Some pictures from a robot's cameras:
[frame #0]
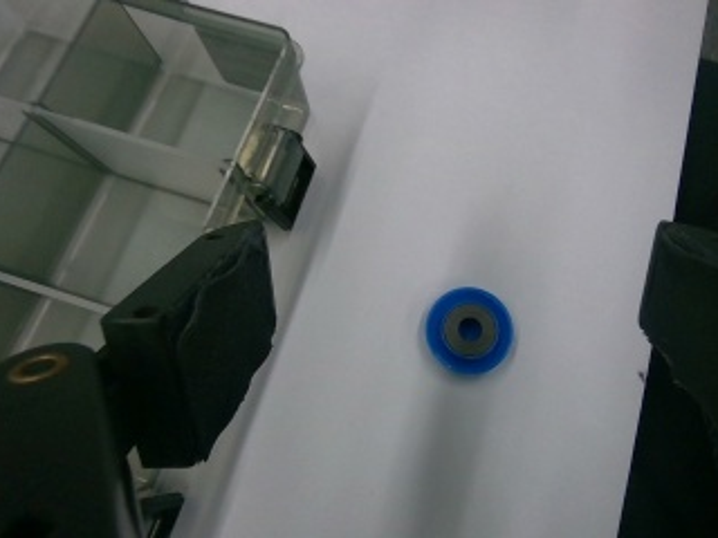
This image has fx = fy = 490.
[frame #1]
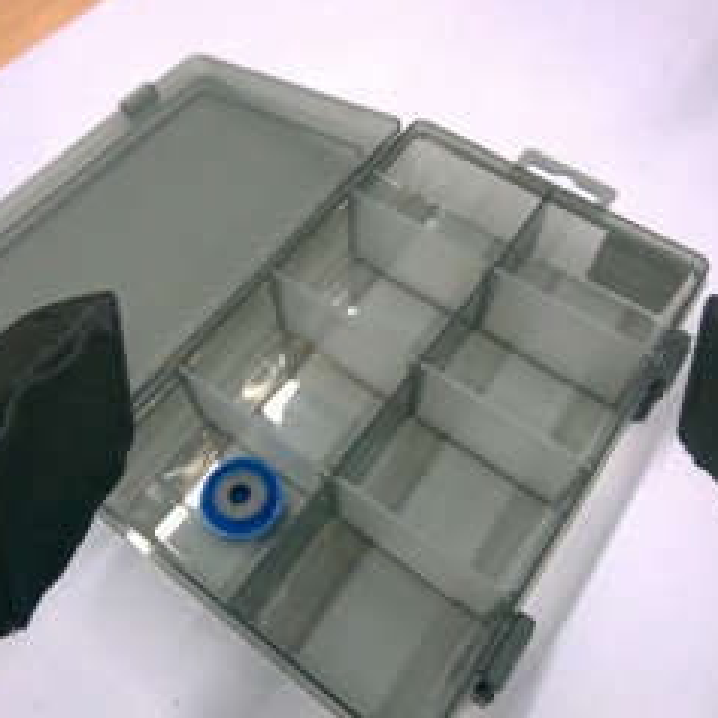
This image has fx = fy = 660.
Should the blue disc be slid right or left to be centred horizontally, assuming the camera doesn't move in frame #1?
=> right
